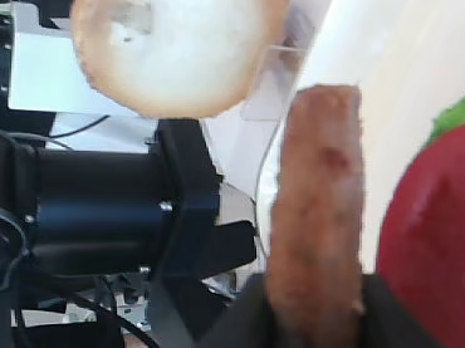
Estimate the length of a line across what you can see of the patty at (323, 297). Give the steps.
Actual size ≈ 1.6 cm
Edge pixels: (268, 297), (361, 297)
Apparent size = 361 − 268 = 93 px
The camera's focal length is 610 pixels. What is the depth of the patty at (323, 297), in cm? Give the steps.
Distance = focal length × actual size ÷ apparent size = 610 × 1.6 ÷ 93 = 10.5 cm
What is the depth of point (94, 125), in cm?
103.7
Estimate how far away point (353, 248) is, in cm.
10.2
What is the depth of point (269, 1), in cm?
27.9
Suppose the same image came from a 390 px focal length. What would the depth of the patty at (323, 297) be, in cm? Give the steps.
Distance = focal length × actual size ÷ apparent size = 390 × 1.6 ÷ 93 = 6.7 cm
